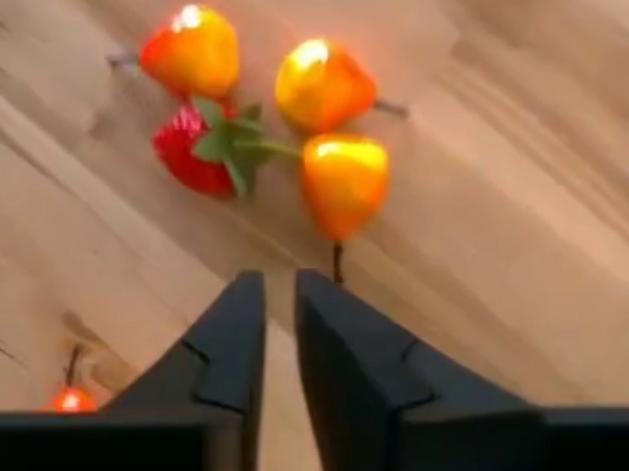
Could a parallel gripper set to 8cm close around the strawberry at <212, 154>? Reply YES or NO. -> YES
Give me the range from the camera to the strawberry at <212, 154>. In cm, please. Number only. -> 17.7
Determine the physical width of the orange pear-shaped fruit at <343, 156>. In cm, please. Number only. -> 2.6
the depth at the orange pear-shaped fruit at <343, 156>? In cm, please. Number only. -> 17.9
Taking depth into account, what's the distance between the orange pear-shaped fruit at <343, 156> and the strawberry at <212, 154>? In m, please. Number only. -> 0.042
